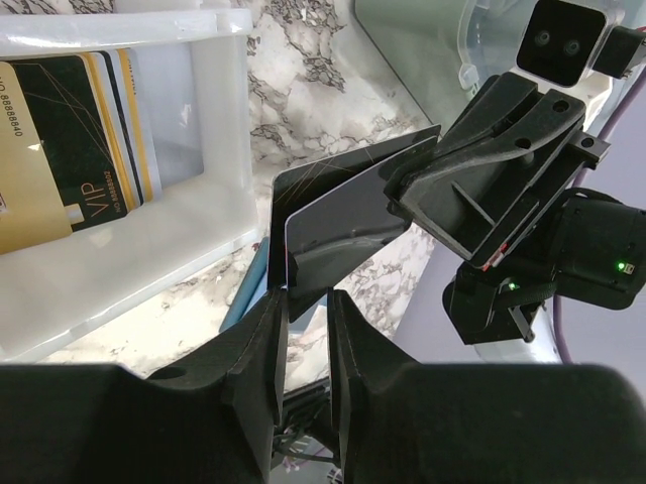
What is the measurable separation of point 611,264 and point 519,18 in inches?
6.97

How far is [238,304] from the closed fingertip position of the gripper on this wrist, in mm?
243

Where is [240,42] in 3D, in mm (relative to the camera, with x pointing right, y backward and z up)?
(-48, -218, 113)

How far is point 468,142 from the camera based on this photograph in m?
0.196

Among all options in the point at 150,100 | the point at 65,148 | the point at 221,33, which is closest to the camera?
the point at 221,33

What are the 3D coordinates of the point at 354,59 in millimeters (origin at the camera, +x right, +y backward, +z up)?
(27, -374, 178)

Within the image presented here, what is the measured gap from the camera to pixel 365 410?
0.155ft

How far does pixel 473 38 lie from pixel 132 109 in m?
0.233

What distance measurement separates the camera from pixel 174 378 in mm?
65

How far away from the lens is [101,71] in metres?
0.189

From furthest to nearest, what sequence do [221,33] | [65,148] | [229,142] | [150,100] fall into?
[229,142] → [150,100] → [65,148] → [221,33]

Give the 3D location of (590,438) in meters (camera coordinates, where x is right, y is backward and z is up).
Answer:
(0.020, -0.030, -0.015)

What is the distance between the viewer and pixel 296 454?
657 millimetres

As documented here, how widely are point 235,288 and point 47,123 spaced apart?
22.0 cm

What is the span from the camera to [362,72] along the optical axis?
392 mm

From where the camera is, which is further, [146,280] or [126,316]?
[126,316]

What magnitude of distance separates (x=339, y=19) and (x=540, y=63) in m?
0.174

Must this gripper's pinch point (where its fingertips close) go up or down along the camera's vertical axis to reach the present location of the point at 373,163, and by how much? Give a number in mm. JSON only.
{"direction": "up", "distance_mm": 50}

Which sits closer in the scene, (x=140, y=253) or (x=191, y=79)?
(x=140, y=253)

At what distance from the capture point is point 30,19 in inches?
4.52

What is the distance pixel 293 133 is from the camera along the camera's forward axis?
1.137ft

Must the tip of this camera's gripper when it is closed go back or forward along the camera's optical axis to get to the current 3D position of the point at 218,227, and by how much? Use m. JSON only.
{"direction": "forward", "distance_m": 0.082}

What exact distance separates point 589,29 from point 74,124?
0.892 feet

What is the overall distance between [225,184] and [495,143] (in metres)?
0.165

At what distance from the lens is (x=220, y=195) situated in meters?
0.257

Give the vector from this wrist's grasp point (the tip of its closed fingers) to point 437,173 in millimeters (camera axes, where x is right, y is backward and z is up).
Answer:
(55, -24, 51)

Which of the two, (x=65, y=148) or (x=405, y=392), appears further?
(x=65, y=148)
